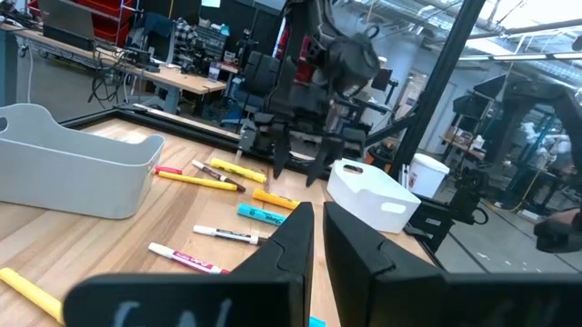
Q1. Drag the pink marker @ (156, 248) horizontally toward the nearest side edge of the frame. Which of its sides is at the front, right or left?
A1. Left.

Q2. With columns numbered from the left edge, is the column shift that would bring the pink marker @ (156, 248) to the centre positive or negative?
A2. Positive.

Q3. Should an alarm that triggers when the blue marker @ (249, 212) is left of the gripper in the camera view stay silent?
A3. No.

